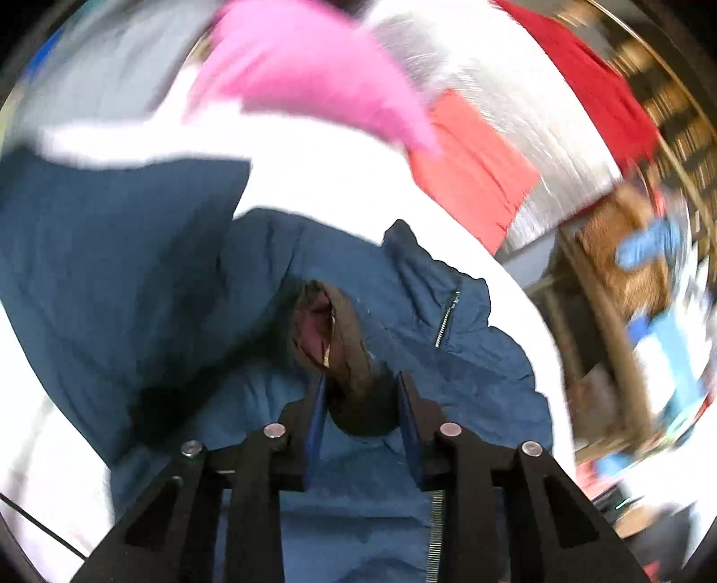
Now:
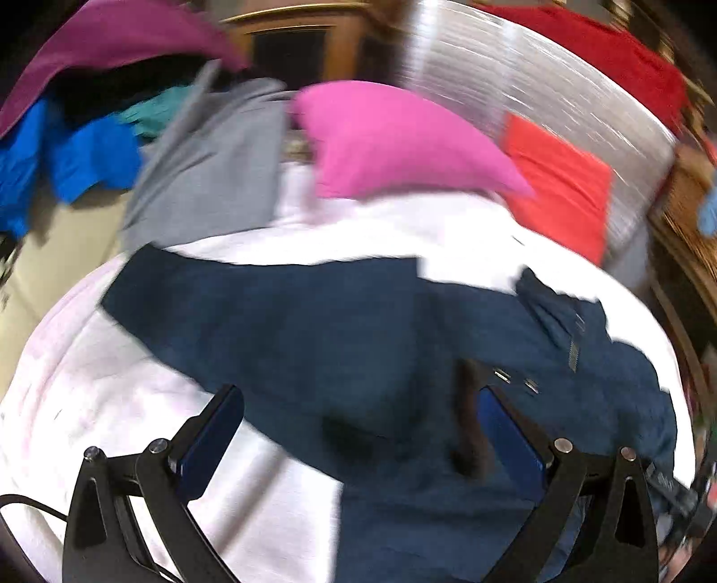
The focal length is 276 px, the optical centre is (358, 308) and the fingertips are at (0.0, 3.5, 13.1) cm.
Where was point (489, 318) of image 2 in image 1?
[339, 263]
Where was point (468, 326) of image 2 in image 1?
[309, 265]
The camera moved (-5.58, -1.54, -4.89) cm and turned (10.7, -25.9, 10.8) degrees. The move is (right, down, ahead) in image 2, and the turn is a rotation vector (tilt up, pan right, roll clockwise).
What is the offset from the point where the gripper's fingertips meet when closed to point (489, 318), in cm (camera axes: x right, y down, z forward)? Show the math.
In image 1: (339, 263)
Lens distortion: too large to triangulate
Estimated depth ~ 29.0 cm
Right of the camera ~ 14.9 cm
Down from the camera ~ 1.2 cm
Offset = (right, down, depth) - fingertips = (14.9, 1.2, 29.0) - (0.0, 3.5, 13.1) = (14.9, -2.3, 15.9) cm
If I closed now, would that point be between the fingertips? no
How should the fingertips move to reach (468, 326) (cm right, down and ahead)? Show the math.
In image 1: (309, 265)
Lens distortion: too large to triangulate
Estimated depth ~ 28.0 cm
Right of the camera ~ 11.9 cm
Down from the camera ~ 2.0 cm
Offset = (right, down, depth) - fingertips = (11.9, 2.0, 28.0) - (0.0, 3.5, 13.1) = (11.9, -1.5, 14.9) cm
If I closed now, would that point be between the fingertips? no
